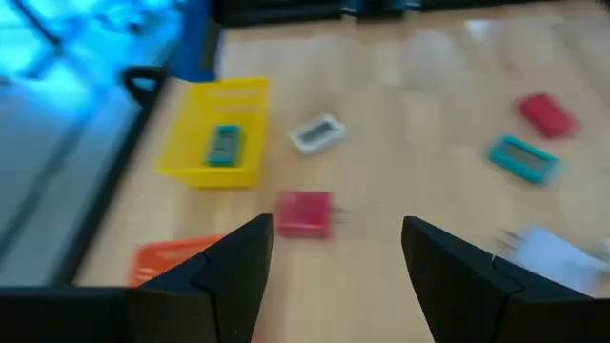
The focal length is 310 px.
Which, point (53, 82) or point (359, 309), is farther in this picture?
point (53, 82)

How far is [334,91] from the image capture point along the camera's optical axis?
1.513 feet

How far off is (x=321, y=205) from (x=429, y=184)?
13.0 centimetres

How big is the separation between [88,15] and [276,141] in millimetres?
3145

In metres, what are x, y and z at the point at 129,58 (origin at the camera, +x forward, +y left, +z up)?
(2.154, 1.259, 0.819)

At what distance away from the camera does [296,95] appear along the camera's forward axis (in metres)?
0.468

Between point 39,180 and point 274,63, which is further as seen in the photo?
point 39,180

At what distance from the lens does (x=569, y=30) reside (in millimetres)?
471

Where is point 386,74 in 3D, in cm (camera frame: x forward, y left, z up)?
(46.7, -11.9, 15.2)

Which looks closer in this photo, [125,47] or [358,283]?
[358,283]

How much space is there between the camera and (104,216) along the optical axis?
0.385 metres

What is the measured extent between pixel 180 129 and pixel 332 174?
0.657ft

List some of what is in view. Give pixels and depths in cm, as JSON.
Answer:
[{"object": "yellow bin", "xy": [191, 143], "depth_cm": 40.7}]

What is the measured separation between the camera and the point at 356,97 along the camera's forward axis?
1.470ft

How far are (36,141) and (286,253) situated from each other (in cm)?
215.5

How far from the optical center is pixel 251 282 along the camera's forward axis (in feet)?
0.265

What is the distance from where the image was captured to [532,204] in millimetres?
324

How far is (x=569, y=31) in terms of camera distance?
0.468 meters
